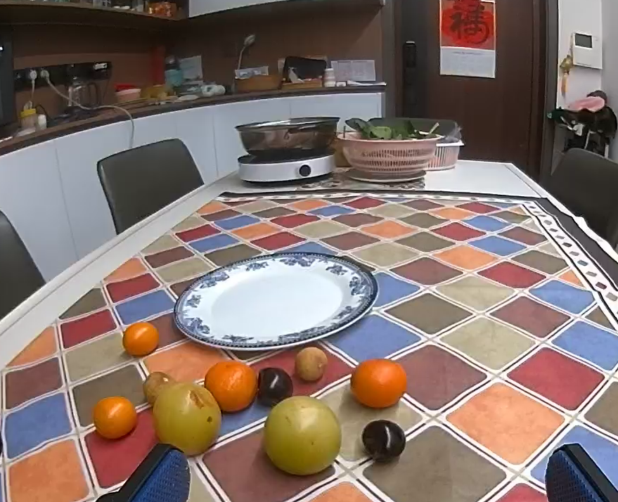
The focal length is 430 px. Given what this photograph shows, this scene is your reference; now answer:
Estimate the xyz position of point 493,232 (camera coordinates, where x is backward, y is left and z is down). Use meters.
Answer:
(-0.644, -0.290, -0.036)

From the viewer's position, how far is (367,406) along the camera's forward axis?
0.300 meters

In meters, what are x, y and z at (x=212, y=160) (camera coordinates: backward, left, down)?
(-2.202, 0.506, -0.477)

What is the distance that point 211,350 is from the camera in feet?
1.279

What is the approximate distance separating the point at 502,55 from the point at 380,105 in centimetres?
89.5

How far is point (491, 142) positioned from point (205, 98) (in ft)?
5.400

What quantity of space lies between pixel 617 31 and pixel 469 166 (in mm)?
1517

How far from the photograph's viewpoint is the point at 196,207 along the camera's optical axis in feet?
3.015

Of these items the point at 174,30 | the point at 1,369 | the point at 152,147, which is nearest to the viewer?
the point at 1,369

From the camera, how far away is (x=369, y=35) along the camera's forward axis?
2.185 meters

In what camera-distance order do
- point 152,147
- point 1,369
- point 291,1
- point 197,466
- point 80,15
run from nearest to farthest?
point 197,466 < point 1,369 < point 152,147 < point 80,15 < point 291,1

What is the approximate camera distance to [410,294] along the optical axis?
46.1cm

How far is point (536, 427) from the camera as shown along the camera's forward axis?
255 millimetres

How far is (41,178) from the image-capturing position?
3.682 feet

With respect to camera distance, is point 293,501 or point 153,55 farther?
point 153,55

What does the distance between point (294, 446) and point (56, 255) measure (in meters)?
1.239

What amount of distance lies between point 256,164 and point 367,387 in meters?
0.811

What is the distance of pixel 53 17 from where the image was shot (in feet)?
4.565

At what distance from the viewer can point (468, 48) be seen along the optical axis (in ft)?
7.384

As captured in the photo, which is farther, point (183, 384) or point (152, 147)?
point (152, 147)

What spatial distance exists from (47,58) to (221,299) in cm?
172.1

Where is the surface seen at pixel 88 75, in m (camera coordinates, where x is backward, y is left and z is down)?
(-1.717, 1.035, -0.840)
